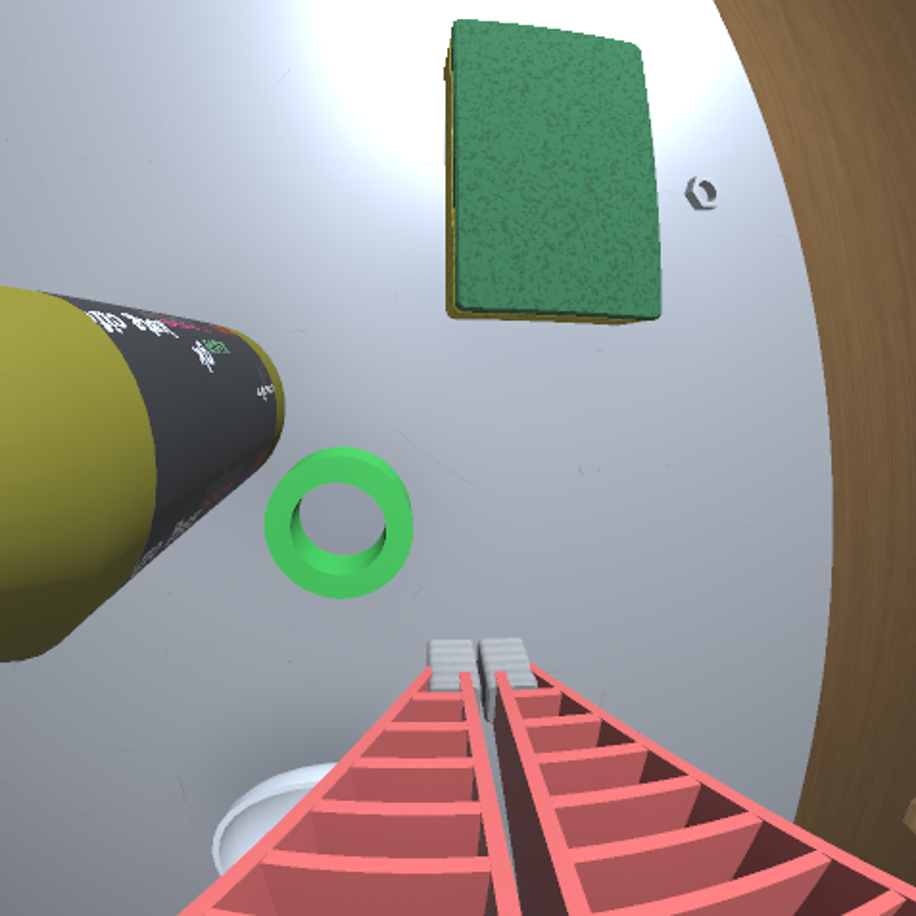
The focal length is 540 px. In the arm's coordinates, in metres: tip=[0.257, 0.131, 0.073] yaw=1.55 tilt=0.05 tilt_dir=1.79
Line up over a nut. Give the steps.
Nut: at (709, 191)
Going straight down, the gripper lands at: (432, 507)
Gap right in the picture ≈ 0.111 m
Gap up in the picture ≈ 0.125 m
Picture right, in the arm's axes = (cos(yaw), sin(yaw)) = (cos(1.55), sin(1.55)) = (0.021, 1.000)
Picture up, in the arm's axes = (-sin(yaw), cos(yaw)) = (-1.000, 0.021)
Move = gap right * picture right + gap up * picture up = 0.111 * (0.021, 1.000) + 0.125 * (-1.000, 0.021) = (-0.123, 0.114) m
Goal = tip + move = (0.257, 0.131) + (-0.123, 0.114) = (0.134, 0.245) m
Length of the move = sqrt((-0.123)^2 + 0.114^2) = 0.168 m
Lined up already (within 0.02 m)? 0.168 >= 0.02, so no
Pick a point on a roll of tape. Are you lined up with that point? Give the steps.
Roll of tape: at (327, 565)
Going straight down, the gripper lands at: (432, 507)
Gap right in the picture ≈ -0.038 m
Gap up in the picture ≈ -0.018 m
Picture right, in the arm's axes = (cos(yaw), sin(yaw)) = (cos(1.55), sin(1.55)) = (0.021, 1.000)
Picture up, in the arm's axes = (-sin(yaw), cos(yaw)) = (-1.000, 0.021)
Move = gap right * picture right + gap up * picture up = -0.038 * (0.021, 1.000) + (-0.018) * (-1.000, 0.021) = (0.017, -0.038) m
Goal = tip + move = (0.257, 0.131) + (0.017, -0.038) = (0.274, 0.093) m
Length of the move = sqrt(0.017^2 + (-0.038)^2) = 0.042 m
Lined up (within 0.02 m)? 0.042 >= 0.02, so no
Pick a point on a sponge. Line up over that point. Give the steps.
Sponge: at (548, 177)
Going straight down, the gripper lands at: (432, 507)
Gap right in the picture ≈ 0.033 m
Gap up in the picture ≈ 0.110 m
Picture right, in the arm's axes = (cos(yaw), sin(yaw)) = (cos(1.55), sin(1.55)) = (0.021, 1.000)
Picture up, in the arm's axes = (-sin(yaw), cos(yaw)) = (-1.000, 0.021)
Move = gap right * picture right + gap up * picture up = 0.033 * (0.021, 1.000) + 0.110 * (-1.000, 0.021) = (-0.109, 0.035) m
Goal = tip + move = (0.257, 0.131) + (-0.109, 0.035) = (0.148, 0.166) m
Length of the move = sqrt((-0.109)^2 + 0.035^2) = 0.114 m
Lined up already (within 0.02 m)? 0.114 >= 0.02, so no
